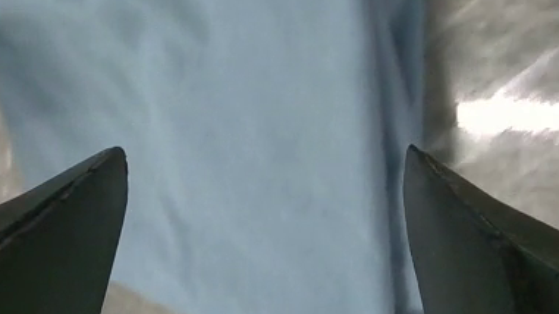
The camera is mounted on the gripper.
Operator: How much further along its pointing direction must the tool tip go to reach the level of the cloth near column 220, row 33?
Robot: Roughly 9.1 cm ahead of the tips.
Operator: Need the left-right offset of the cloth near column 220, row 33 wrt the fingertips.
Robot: My estimate is 2.1 cm to the left.
